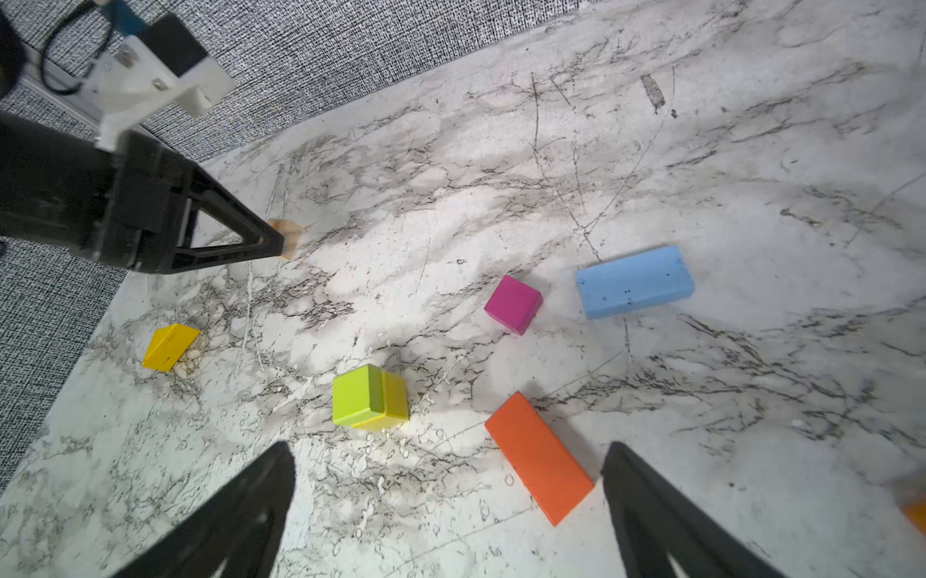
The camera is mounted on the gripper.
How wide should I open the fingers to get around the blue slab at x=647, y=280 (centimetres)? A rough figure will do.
about 3 cm

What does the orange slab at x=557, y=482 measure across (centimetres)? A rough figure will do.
about 3 cm

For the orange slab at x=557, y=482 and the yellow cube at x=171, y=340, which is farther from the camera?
the yellow cube

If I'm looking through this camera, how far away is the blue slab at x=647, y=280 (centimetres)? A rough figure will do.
about 20 cm

